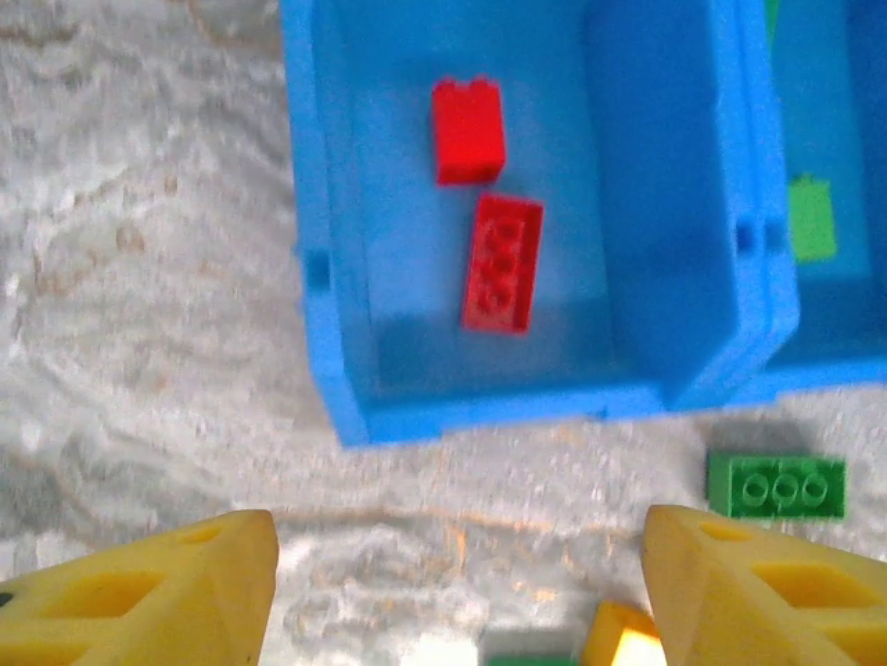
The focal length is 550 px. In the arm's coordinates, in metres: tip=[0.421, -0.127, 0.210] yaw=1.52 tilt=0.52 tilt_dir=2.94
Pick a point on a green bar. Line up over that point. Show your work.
Green bar: at (775, 487)
Where the gripper would land: (430, 438)
Error right in the picture ≈ 0.180 m
Error up in the picture ≈ -0.033 m
Picture right, in the arm's axes = (cos(yaw), sin(yaw)) = (cos(1.52), sin(1.52)) = (0.051, 0.999)
Picture up, in the arm's axes = (-sin(yaw), cos(yaw)) = (-0.999, 0.051)
Move = error right × picture right + error up × picture up = 0.180 × (0.051, 0.999) + (-0.033) × (-0.999, 0.051) = (0.042, 0.178) m
Goal = tip + move = (0.421, -0.127) + (0.042, 0.178) = (0.463, 0.051) m
Distance to move = √(0.042² + 0.178²) = 0.183 m
Already lined up (within 0.02 m)? 0.183 ≥ 0.02, so no
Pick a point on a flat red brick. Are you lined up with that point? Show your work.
Flat red brick: at (501, 262)
Where the gripper would land: (430, 438)
Error right in the picture ≈ 0.036 m
Error up in the picture ≈ 0.082 m
Picture right, in the arm's axes = (cos(yaw), sin(yaw)) = (cos(1.52), sin(1.52)) = (0.051, 0.999)
Picture up, in the arm's axes = (-sin(yaw), cos(yaw)) = (-0.999, 0.051)
Move = error right × picture right + error up × picture up = 0.036 × (0.051, 0.999) + 0.082 × (-0.999, 0.051) = (-0.080, 0.040) m
Goal = tip + move = (0.421, -0.127) + (-0.080, 0.040) = (0.341, -0.087) m
Distance to move = √((-0.080)² + 0.040²) = 0.089 m
Lined up (within 0.02 m)? 0.089 ≥ 0.02, so no
